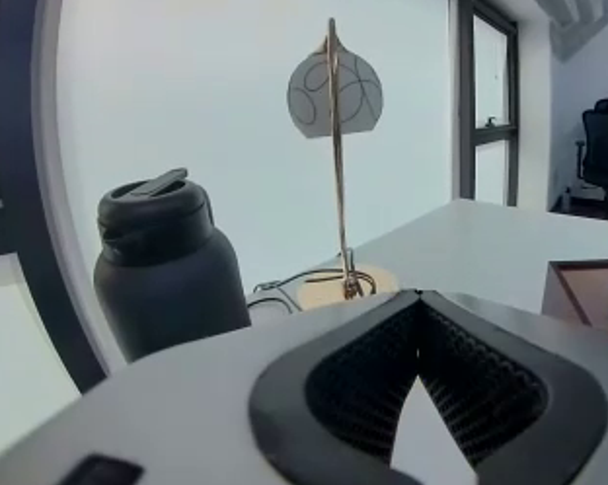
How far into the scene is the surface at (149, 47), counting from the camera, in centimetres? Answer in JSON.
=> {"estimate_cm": 58.0}
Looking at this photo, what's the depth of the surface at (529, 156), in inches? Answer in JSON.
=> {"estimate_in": 69.0}
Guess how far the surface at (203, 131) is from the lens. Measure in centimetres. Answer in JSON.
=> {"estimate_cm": 71.5}
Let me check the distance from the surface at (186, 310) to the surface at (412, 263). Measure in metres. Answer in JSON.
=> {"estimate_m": 0.397}
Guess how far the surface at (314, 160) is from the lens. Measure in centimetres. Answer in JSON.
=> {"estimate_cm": 91.6}
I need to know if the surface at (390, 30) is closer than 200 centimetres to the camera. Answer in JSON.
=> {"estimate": true}
